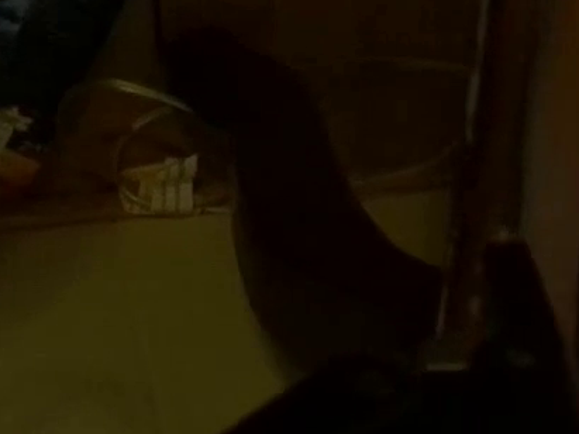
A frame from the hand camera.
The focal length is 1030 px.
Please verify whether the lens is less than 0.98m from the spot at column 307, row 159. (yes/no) yes
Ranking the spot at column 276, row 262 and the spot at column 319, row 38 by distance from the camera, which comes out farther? spot at column 319, row 38
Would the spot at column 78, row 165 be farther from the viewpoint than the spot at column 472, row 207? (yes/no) yes
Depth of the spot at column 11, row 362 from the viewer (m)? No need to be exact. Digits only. 0.53
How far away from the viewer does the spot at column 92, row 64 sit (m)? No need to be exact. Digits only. 0.67
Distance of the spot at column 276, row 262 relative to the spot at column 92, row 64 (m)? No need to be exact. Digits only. 0.32
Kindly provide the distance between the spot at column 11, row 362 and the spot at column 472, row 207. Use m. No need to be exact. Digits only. 0.39
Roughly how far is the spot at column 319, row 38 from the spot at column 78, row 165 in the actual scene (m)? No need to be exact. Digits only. 0.18
